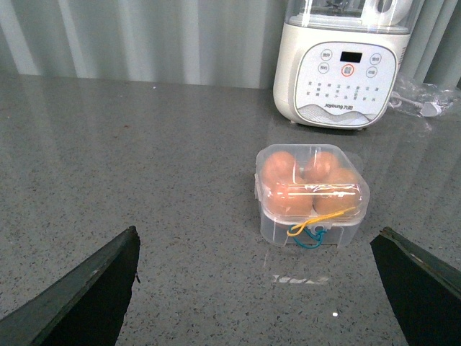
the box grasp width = 10.5 centimeters
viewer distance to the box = 26.2 centimeters
